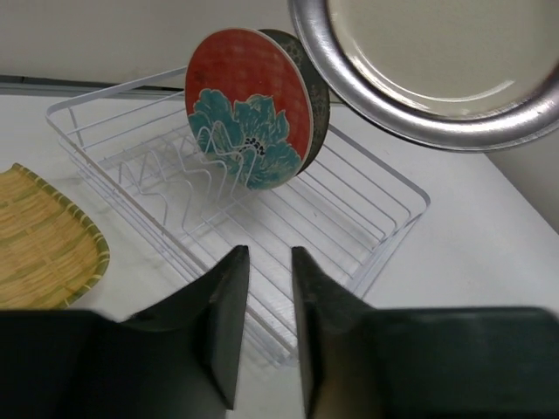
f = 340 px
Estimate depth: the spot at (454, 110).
0.231 meters
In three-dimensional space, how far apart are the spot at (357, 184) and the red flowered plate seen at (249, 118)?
0.258 meters
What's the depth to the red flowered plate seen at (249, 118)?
0.461 meters
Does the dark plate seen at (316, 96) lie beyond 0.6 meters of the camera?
no
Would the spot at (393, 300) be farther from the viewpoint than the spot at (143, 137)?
no
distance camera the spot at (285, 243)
0.495 meters
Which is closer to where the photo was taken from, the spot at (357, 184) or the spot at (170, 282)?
the spot at (170, 282)
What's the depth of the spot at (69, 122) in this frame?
0.530 meters
